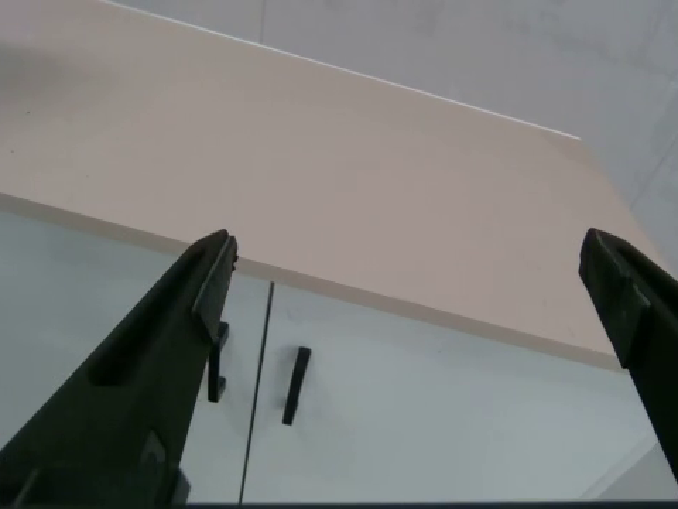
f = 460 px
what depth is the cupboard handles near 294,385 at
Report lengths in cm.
51.3 centimetres, roughly.
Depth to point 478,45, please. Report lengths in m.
It's 0.802 metres away.
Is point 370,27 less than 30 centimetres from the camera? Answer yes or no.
no
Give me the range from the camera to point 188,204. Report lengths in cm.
Estimated at 39.0 centimetres.
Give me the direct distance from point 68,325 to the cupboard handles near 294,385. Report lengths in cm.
Roughly 26.3 centimetres.
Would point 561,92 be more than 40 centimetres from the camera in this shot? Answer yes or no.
yes
